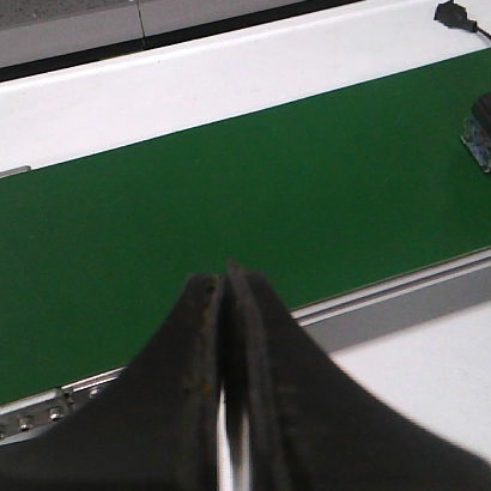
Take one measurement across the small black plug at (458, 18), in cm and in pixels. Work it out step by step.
Physical size: about 4.3 cm
Endpoints: (437, 6), (477, 30)
Size in the image = sqrt((477 - 437)^2 + (30 - 6)^2) = 47 px
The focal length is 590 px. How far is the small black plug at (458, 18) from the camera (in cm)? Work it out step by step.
Distance = focal length * physical size / size in the image = 590 * 4.3 / 47 = 54.0 cm
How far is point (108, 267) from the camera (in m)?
0.333
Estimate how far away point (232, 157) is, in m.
0.380
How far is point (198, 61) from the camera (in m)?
0.548
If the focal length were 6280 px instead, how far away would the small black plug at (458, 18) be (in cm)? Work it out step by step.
Distance = focal length * physical size / size in the image = 6280 * 4.3 / 47 = 574.6 cm
